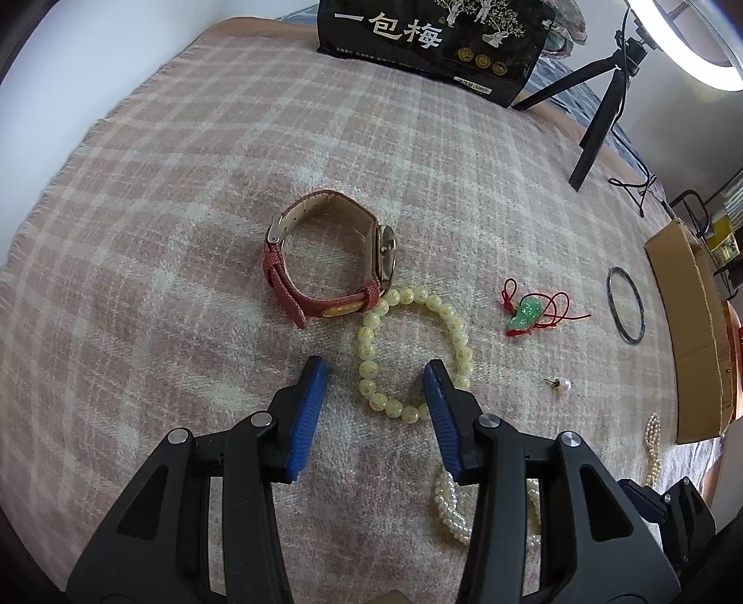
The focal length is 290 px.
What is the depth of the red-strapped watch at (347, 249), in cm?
12.1
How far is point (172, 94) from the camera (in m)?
0.163
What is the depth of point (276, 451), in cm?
6.4
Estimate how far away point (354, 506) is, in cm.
9.3
